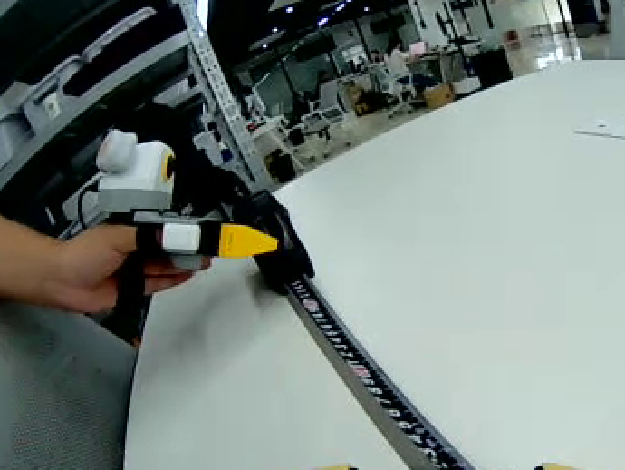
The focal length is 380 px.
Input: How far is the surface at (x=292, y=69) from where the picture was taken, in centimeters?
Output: 575.3 cm
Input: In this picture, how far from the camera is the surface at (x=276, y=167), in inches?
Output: 175.4 in
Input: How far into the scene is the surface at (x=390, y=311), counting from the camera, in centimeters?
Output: 24.9 cm
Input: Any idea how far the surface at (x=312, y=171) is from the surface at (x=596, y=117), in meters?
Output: 0.508 m
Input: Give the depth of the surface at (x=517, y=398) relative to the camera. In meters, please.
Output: 0.143 m
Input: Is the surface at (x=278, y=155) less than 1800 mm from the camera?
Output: No
